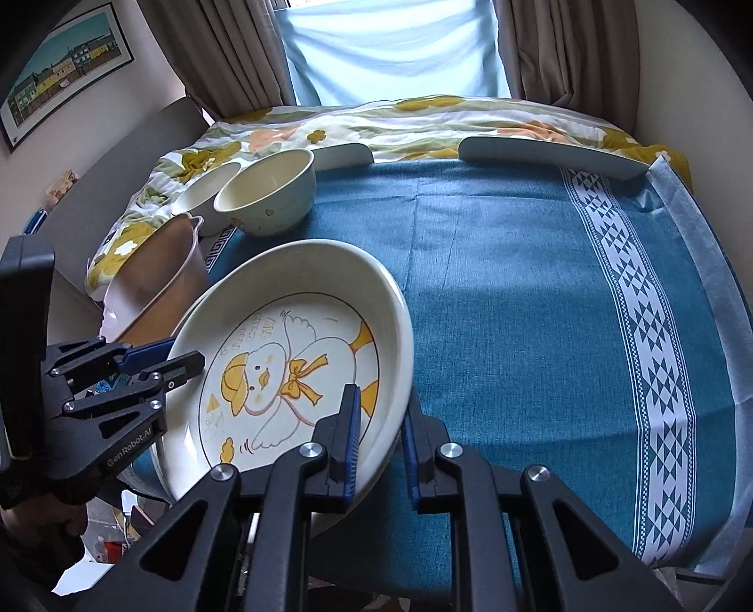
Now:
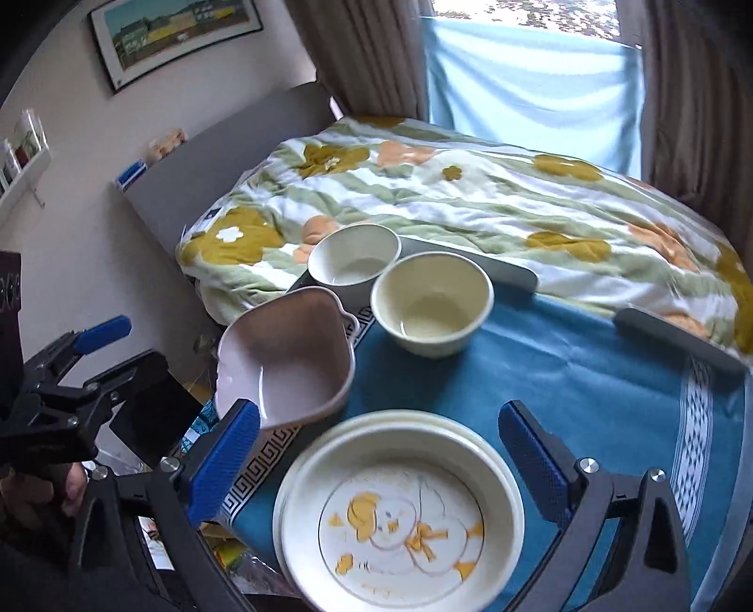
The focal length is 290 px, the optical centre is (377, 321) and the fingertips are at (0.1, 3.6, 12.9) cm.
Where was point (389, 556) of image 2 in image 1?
[267, 419]
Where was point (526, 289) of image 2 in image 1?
[363, 163]
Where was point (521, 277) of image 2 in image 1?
[354, 154]
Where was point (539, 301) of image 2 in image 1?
[377, 166]
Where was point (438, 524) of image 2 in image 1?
[313, 352]
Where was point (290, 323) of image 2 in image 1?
[163, 261]
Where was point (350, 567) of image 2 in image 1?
[232, 456]
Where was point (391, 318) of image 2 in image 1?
[233, 207]
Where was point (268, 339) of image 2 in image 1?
[148, 281]
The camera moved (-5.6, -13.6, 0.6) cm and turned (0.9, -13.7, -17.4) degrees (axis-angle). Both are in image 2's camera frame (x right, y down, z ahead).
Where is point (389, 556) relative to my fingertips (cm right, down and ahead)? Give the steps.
Same point in image 1: (267, 419)
Lens distortion: too large to triangulate
Estimated depth ≈ 16.8 cm
Right of the camera ≈ 0.9 cm
Down from the camera ≈ 18.1 cm
Offset = (right, down, depth) - fingertips = (0.9, 18.1, 16.8) - (0.1, 3.6, 12.9) = (0.8, 14.5, 3.9) cm
Would the fingertips close on that exact spot? no
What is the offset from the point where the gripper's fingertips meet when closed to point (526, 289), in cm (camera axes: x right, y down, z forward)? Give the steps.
Same point in image 1: (363, 163)
Lens distortion: too large to triangulate
Estimated depth ≈ 30.2 cm
Right of the camera ≈ 17.2 cm
Down from the camera ≈ -3.6 cm
Offset = (right, down, depth) - fingertips = (17.2, -3.6, 30.2) - (0.1, 3.6, 12.9) = (17.1, -7.2, 17.3) cm
Would the fingertips close on that exact spot? no
